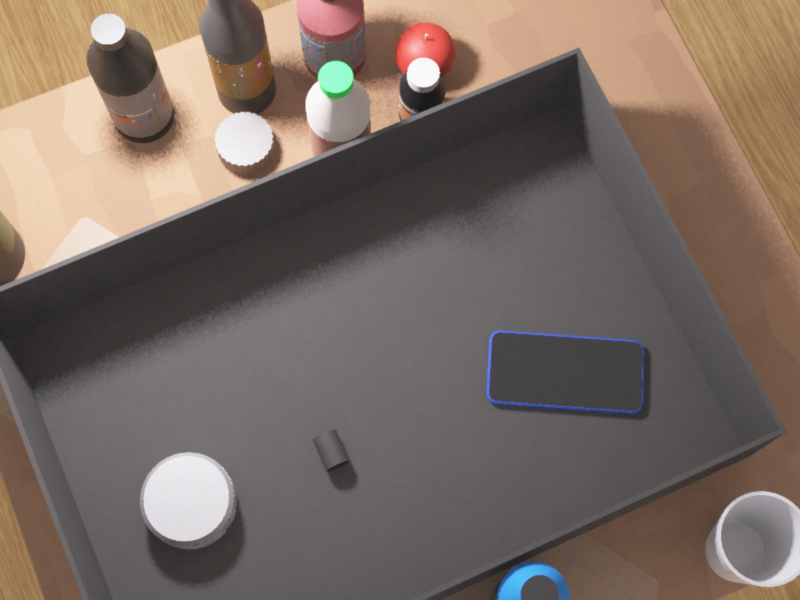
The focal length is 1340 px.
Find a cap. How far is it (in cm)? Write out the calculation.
Pixel: (245, 143)
Opposite edges: (239, 113), (250, 174)
Apparent size = sqrt((250 - 239)^2 + (174 - 113)^2) = 62 px
Real size ≈ 6.2 cm
Depth = focal length * real size / apparent size = 1340 * 6.2 / 62 = 134.0 cm
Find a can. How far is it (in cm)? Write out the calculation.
Pixel: (188, 500)
Opposite edges: (154, 467), (221, 534)
Apparent size = sqrt((221 - 154)^2 + (534 - 467)^2) = 95 px
Real size ≈ 8.7 cm
Depth = focal length * real size / apparent size = 1340 * 8.7 / 95 = 122.7 cm
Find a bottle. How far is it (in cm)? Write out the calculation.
Pixel: (129, 80)
Opposite edges: (99, 91), (157, 64)
Apparent size = sqrt((157 - 99)^2 + (91 - 64)^2) = 64 px
Real size ≈ 5.9 cm
Depth = focal length * real size / apparent size = 1340 * 5.9 / 64 = 123.5 cm
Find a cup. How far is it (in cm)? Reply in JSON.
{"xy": [756, 541], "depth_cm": 124.3}
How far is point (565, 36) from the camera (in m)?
1.394
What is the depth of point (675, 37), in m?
1.395
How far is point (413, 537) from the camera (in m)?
1.243
